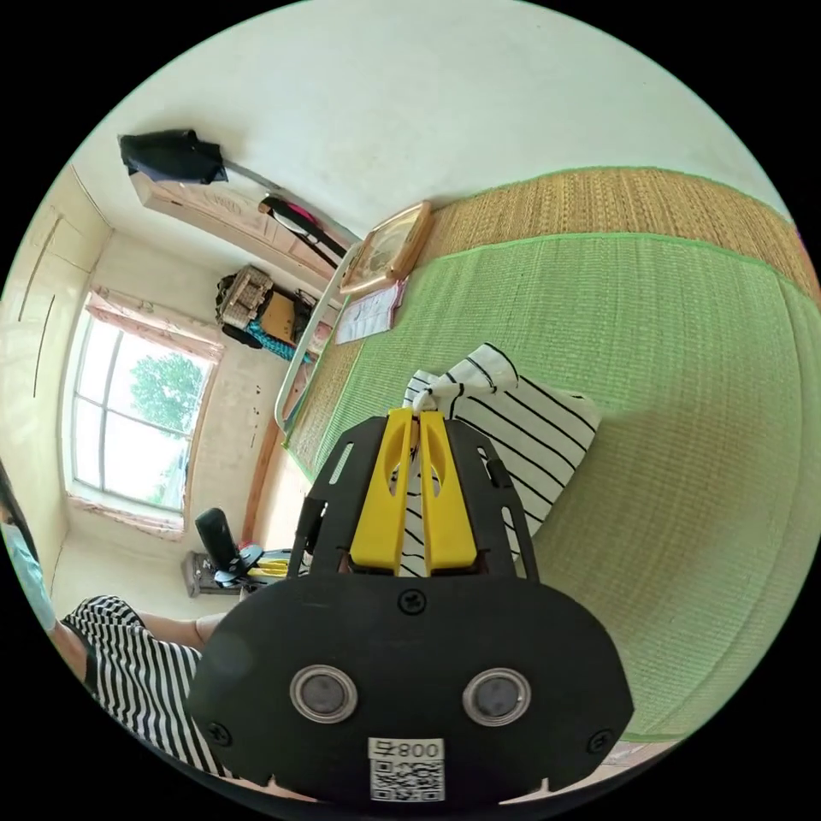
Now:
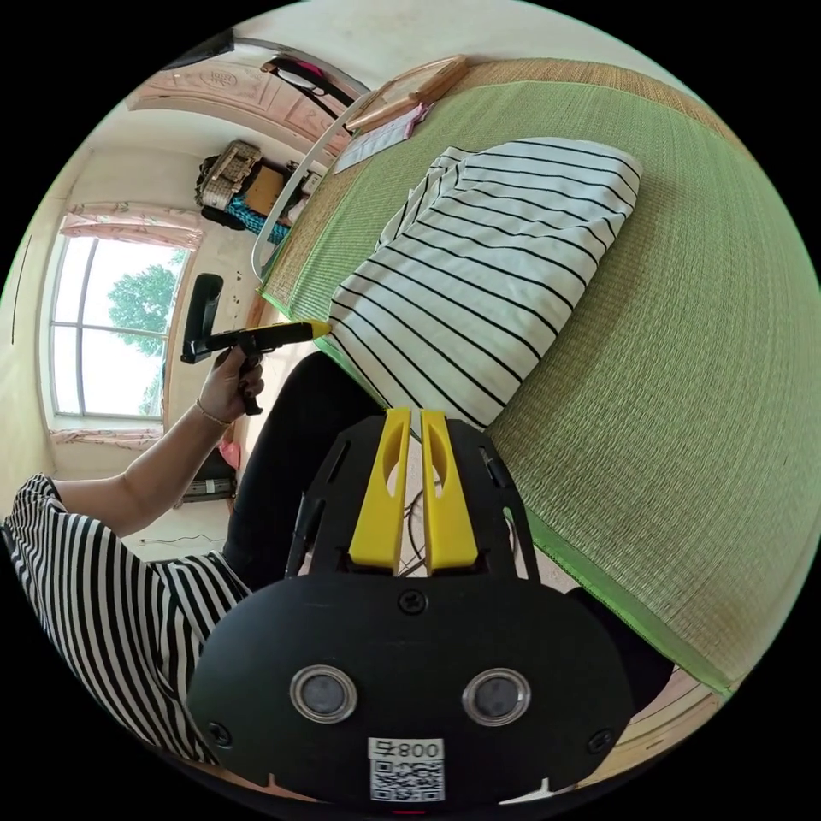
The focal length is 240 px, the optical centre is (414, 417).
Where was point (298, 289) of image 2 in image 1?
[319, 464]
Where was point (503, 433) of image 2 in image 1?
hidden
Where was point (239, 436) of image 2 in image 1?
[258, 538]
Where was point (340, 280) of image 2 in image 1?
hidden
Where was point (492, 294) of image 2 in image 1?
hidden
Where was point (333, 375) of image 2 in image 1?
hidden
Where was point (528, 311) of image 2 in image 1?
hidden
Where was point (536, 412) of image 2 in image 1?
hidden
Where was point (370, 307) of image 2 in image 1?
hidden
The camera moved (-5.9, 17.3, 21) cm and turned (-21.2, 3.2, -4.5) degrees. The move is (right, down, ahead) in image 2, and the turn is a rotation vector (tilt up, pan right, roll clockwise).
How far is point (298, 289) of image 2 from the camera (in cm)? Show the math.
Match in image 1: (319, 464)
Lens distortion: too large to triangulate
Estimated depth ≈ 51.4 cm
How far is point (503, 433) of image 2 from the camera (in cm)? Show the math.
Match in image 1: hidden, so can't triangulate
Estimated depth ≈ 21.8 cm
